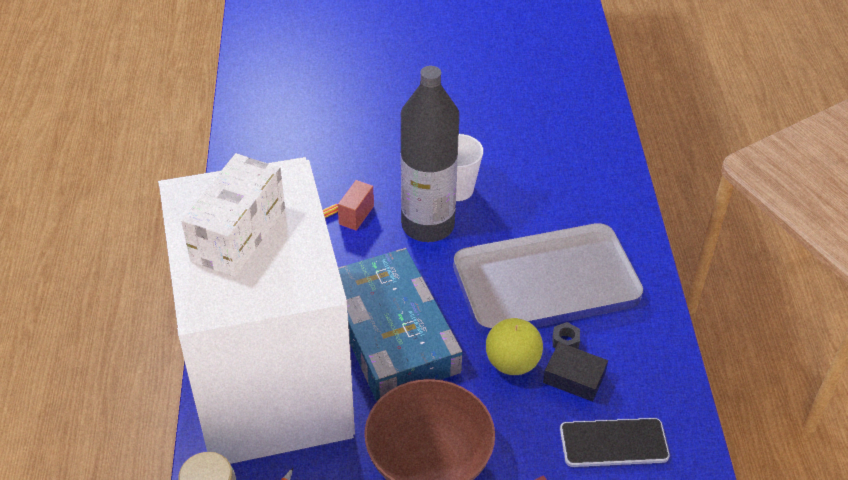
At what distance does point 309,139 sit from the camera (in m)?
1.942

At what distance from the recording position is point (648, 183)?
187.5 cm

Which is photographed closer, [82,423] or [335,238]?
[335,238]

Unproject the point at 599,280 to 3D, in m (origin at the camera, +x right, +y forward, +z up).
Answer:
(0.274, 1.721, -0.063)

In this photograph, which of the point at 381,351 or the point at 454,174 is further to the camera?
the point at 454,174

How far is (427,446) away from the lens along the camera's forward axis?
1.511 metres

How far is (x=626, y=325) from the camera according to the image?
166.4 cm

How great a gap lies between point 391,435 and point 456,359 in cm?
14.7

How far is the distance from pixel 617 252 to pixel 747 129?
1.401 metres

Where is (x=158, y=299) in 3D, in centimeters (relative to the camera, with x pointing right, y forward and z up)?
(-61.9, 257.0, -13.9)

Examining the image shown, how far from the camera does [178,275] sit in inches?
52.81

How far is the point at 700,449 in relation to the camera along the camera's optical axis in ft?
4.978

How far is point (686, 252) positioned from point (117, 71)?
5.450 ft

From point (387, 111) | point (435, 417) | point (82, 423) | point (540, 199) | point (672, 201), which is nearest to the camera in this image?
point (435, 417)

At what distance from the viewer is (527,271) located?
5.684 feet

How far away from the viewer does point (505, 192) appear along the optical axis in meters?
1.857

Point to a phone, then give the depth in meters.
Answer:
(614, 442), 1.514 meters

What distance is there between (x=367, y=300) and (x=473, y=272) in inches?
7.72
